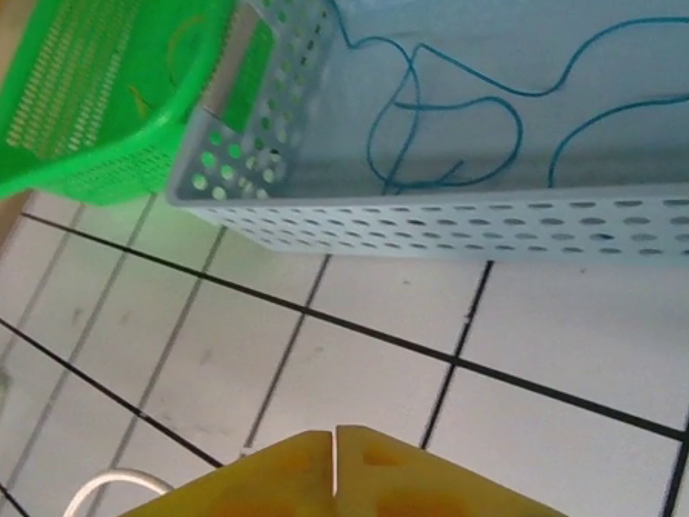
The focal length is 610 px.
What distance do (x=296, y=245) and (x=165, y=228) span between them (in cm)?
15.4

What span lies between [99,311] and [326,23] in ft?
0.91

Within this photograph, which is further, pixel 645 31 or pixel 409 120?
pixel 409 120

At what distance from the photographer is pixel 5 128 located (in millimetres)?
490

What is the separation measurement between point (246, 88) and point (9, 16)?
1.403 feet

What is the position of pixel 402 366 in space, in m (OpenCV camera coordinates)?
(0.029, 0.054, 0.310)

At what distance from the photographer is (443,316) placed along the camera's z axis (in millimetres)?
308

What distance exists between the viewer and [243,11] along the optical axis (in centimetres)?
37.1

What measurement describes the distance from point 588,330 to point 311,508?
227mm

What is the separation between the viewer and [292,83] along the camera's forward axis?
40.5 cm

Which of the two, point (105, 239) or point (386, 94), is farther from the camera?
point (105, 239)

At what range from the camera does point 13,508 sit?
1.415 feet

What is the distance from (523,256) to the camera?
28.3 cm

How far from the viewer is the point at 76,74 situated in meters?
0.55

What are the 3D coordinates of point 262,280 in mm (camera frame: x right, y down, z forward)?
(-53, 14, 386)

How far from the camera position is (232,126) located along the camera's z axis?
0.36m

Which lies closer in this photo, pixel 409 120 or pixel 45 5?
pixel 409 120

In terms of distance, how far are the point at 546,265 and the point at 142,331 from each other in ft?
0.93

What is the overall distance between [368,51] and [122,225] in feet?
0.81

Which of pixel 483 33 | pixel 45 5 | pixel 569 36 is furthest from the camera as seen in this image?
pixel 45 5

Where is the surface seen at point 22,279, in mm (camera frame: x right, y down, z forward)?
(-303, 20, 557)

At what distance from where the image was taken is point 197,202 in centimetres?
31.6

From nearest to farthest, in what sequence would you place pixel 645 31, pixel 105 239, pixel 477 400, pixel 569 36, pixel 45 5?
pixel 477 400 → pixel 645 31 → pixel 569 36 → pixel 105 239 → pixel 45 5
